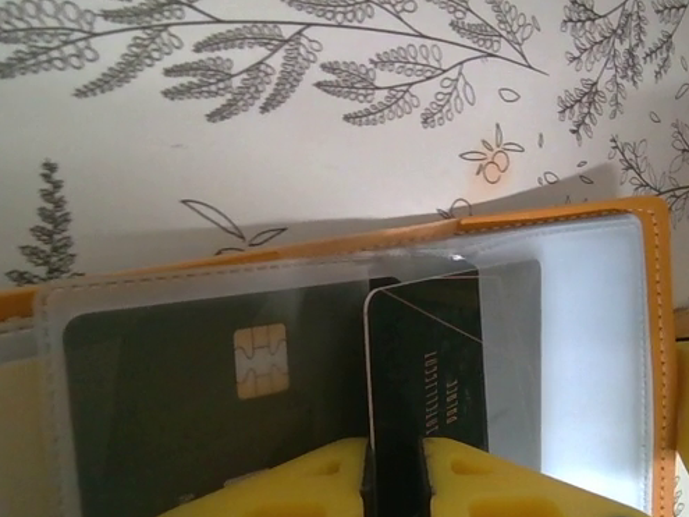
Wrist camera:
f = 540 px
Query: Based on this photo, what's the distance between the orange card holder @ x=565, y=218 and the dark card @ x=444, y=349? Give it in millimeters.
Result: 45 millimeters
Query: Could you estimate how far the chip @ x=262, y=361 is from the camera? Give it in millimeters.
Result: 86 millimeters
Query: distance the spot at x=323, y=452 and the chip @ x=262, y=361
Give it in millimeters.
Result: 17 millimeters
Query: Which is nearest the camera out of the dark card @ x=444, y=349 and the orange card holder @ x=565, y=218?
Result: The dark card
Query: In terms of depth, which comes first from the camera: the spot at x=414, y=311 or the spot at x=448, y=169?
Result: The spot at x=414, y=311
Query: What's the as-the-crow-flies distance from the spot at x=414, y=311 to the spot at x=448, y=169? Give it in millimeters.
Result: 39 millimeters
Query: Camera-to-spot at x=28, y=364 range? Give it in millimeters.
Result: 75 millimeters
